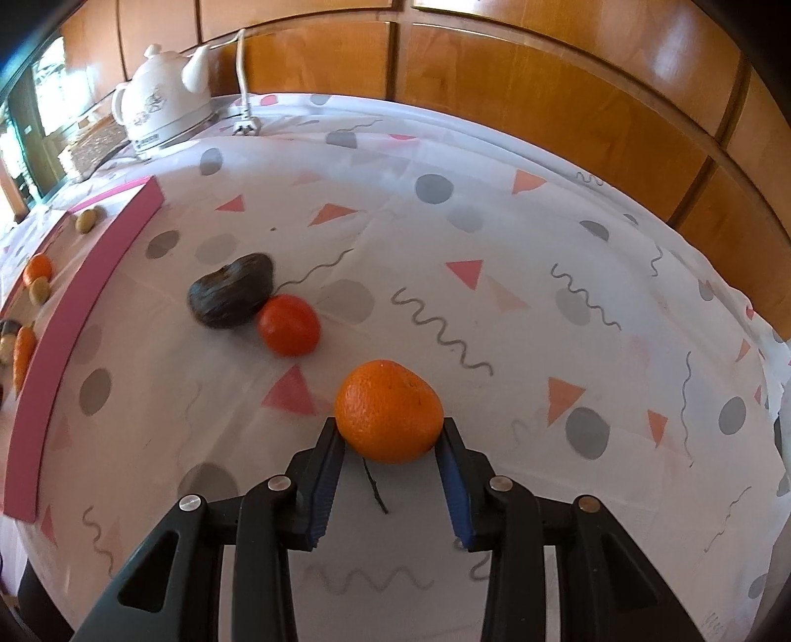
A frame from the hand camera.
Input: What would you say the width of the red fruit at (x=289, y=326) is, in centimeters?
Output: 3.1 centimeters
Input: what depth is the red fruit at (x=289, y=326) at
Answer in centimeters.
Output: 13.0 centimeters
